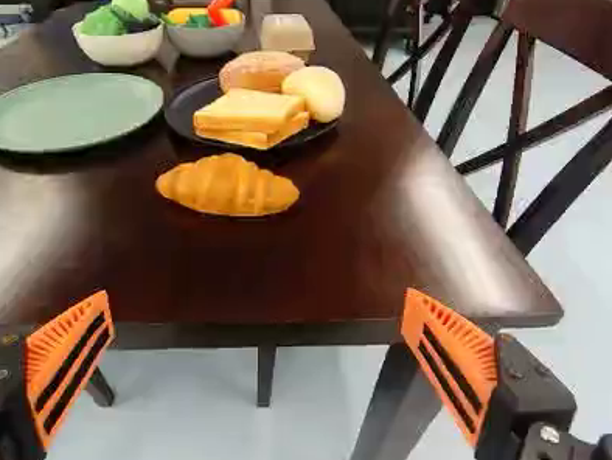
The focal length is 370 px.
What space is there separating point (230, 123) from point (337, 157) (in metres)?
0.136

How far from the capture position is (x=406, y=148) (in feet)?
1.578

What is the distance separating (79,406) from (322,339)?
846 millimetres

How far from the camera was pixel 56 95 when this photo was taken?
20.43 inches

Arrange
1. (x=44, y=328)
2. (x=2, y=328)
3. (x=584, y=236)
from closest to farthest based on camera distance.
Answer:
(x=44, y=328) → (x=2, y=328) → (x=584, y=236)

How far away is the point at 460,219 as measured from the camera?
1.243 ft

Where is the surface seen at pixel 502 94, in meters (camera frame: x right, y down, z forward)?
(1.249, -0.877, 2.521)

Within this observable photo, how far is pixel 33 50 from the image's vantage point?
0.699m

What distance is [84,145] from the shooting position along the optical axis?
0.413 m

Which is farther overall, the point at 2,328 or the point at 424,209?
the point at 424,209

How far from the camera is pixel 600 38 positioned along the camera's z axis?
512mm

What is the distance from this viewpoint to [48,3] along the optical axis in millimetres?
2066

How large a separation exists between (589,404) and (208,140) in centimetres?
111.8

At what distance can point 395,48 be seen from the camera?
324.8 centimetres

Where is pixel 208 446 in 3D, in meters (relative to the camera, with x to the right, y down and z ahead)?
(-0.216, 0.479, 0.816)

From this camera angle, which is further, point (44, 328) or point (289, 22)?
point (289, 22)

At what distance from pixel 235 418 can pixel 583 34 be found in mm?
947

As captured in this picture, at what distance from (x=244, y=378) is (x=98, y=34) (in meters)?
0.823

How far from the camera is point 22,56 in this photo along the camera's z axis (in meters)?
0.674

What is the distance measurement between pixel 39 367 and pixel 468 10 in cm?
99.9

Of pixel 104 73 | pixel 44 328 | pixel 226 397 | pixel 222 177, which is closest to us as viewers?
pixel 44 328

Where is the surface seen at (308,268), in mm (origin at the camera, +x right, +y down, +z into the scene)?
(1, 32, 319)

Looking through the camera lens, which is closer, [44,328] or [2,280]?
[44,328]
